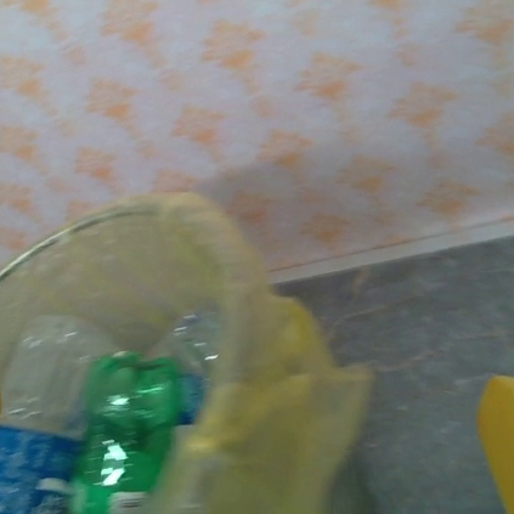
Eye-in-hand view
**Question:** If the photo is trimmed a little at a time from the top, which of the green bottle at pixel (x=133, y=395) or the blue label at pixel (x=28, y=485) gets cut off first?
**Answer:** the green bottle

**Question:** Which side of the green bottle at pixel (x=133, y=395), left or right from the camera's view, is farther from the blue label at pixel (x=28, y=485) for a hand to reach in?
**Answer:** right

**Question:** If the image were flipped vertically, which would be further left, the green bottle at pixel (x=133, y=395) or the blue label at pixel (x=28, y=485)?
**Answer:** the blue label

